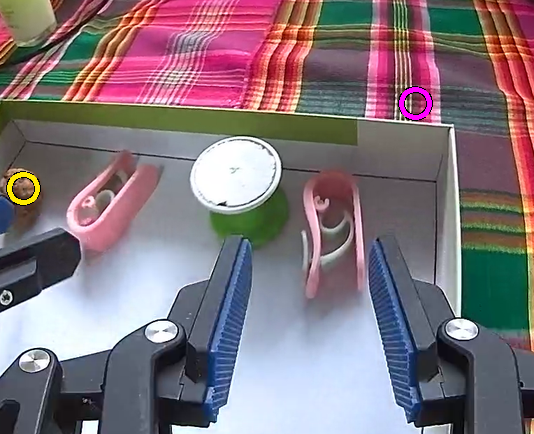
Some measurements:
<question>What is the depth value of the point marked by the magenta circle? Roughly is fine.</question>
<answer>About 0.21 m.</answer>
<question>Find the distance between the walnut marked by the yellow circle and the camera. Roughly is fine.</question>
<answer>About 0.19 m.</answer>
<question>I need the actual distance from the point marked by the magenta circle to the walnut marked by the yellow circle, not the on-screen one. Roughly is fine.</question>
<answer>About 0.20 m.</answer>
